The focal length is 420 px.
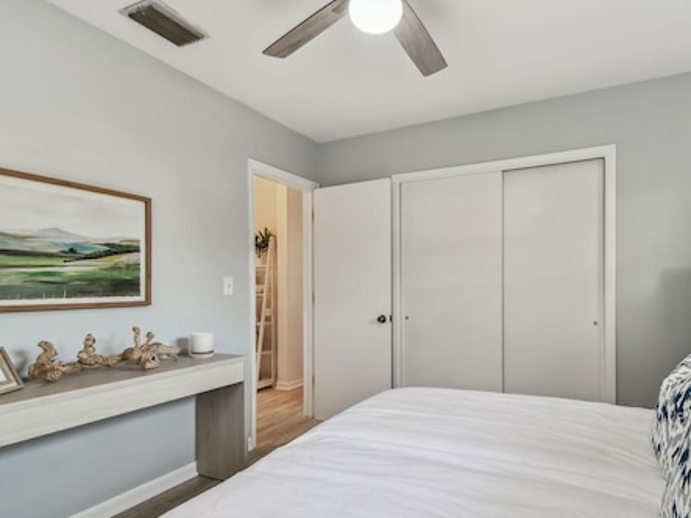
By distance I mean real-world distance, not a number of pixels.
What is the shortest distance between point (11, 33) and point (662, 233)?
357 cm

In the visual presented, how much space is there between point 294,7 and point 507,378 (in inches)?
105

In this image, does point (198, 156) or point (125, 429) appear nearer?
point (125, 429)

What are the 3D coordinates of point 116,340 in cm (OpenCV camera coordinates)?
(-120, 44, 228)

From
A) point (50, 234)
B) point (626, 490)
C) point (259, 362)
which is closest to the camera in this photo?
point (626, 490)

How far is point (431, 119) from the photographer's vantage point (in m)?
3.39

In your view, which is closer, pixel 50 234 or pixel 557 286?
pixel 50 234

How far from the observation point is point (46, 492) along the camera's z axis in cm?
193

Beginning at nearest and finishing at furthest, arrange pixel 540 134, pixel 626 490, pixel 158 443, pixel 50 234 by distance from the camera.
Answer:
pixel 626 490, pixel 50 234, pixel 158 443, pixel 540 134

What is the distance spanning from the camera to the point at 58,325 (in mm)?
2056

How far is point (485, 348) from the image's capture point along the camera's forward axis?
3.08m

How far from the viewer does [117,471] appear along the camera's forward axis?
2220 mm

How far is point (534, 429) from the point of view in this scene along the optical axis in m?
1.39

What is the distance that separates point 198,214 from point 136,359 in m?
0.99

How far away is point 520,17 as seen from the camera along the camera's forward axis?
2.10 meters

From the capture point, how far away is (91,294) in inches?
85.6

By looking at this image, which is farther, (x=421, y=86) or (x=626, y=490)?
(x=421, y=86)

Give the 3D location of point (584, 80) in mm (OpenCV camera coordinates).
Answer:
(1538, -1136, 2677)

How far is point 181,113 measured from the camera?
8.82 ft

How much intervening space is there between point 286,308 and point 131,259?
2706mm

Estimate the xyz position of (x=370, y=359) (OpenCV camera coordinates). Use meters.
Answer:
(0.22, 0.85, 3.46)

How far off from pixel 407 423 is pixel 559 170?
89.7 inches

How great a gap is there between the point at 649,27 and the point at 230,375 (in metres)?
2.91
